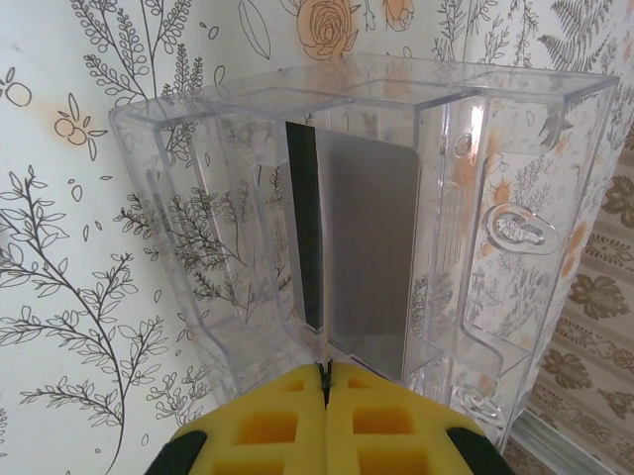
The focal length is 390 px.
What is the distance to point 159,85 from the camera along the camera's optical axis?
0.123 m

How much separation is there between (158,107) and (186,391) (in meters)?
0.128

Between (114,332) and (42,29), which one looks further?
(114,332)

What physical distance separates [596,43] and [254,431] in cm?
35.0

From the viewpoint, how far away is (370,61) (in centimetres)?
15.6

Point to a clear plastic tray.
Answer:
[515,198]

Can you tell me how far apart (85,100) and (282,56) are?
6.9cm

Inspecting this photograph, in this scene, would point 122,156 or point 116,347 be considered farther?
point 116,347

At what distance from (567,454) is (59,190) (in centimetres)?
75.9

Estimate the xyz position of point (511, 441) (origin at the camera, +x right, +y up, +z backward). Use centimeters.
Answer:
(32.4, -34.6, -64.6)

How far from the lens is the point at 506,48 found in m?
0.221

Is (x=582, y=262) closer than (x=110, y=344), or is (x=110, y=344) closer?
(x=110, y=344)

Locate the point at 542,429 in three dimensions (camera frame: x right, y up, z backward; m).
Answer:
(0.367, -0.318, -0.631)

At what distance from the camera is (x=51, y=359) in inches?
5.41

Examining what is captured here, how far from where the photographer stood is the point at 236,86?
0.135 meters

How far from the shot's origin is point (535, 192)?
1.053 feet

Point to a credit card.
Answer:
(371, 247)

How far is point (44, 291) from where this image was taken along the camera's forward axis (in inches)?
5.01

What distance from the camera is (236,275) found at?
0.172 m
